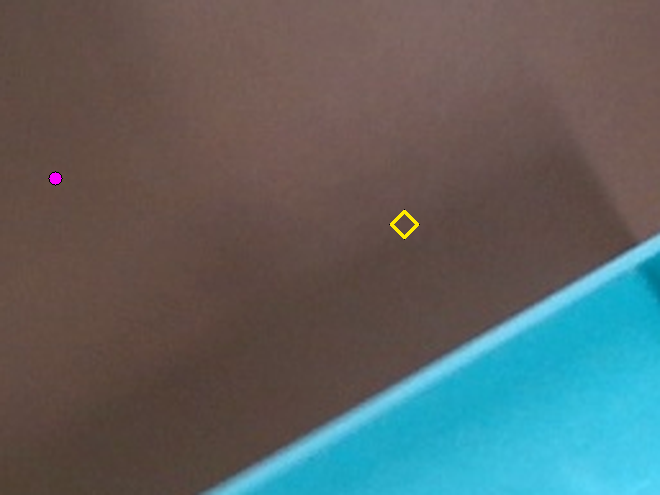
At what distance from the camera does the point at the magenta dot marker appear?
15.5 inches
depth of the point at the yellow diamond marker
15.0 inches
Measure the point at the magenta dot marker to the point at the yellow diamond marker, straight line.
5.4 inches
